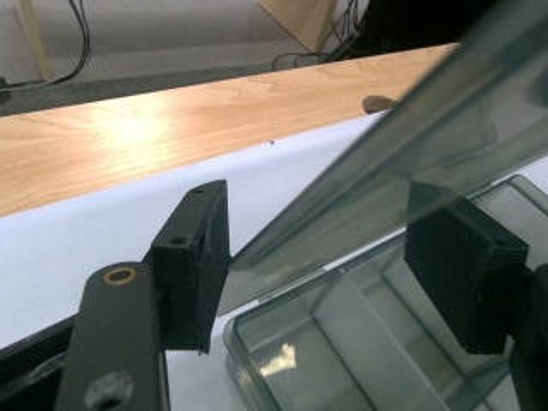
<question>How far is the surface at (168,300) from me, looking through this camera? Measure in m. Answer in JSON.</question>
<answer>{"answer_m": 0.074}</answer>
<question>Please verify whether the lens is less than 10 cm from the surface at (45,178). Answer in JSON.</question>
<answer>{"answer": false}</answer>
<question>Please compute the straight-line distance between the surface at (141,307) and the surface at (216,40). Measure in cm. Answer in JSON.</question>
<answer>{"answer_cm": 181.2}</answer>
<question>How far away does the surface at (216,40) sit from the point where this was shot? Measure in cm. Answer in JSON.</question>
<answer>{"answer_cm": 168.5}</answer>
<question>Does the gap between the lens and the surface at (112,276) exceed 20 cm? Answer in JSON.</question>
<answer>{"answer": false}</answer>
